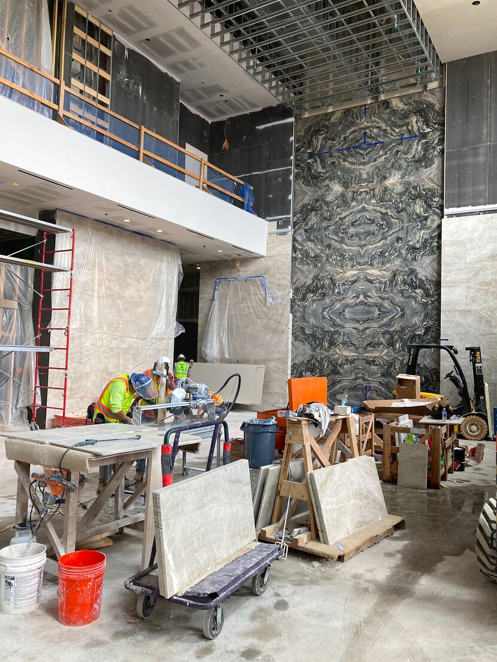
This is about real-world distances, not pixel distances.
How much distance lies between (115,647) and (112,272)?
8249 millimetres

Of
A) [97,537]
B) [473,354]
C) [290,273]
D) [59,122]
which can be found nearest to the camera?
[97,537]

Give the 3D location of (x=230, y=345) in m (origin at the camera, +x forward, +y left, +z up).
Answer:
(12.99, 0.46, -0.36)

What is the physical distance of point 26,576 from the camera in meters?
2.71

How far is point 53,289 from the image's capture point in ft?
28.7

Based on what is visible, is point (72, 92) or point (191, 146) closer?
point (72, 92)

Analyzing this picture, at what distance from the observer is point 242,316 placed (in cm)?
1288

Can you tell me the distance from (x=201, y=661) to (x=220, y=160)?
42.1 ft

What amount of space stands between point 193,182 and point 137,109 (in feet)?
6.34

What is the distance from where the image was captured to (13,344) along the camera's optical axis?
8781mm

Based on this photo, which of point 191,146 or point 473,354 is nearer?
point 473,354

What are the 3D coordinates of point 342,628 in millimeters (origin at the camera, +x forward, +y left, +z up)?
(2648, -482, -1532)

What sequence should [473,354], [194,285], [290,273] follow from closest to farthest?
[473,354]
[290,273]
[194,285]

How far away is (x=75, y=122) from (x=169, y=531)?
7186 millimetres

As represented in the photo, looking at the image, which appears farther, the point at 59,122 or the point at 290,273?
the point at 290,273

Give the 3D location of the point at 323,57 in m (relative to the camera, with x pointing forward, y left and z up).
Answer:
(10.87, -1.59, 5.78)

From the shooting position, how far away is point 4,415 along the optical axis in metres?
8.50

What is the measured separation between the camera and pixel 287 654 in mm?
2400

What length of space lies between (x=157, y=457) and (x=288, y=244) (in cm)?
966

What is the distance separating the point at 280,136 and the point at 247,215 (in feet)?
8.41

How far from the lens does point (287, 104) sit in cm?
1227

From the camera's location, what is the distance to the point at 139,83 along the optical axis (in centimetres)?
1066

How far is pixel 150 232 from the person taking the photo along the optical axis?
10352 millimetres
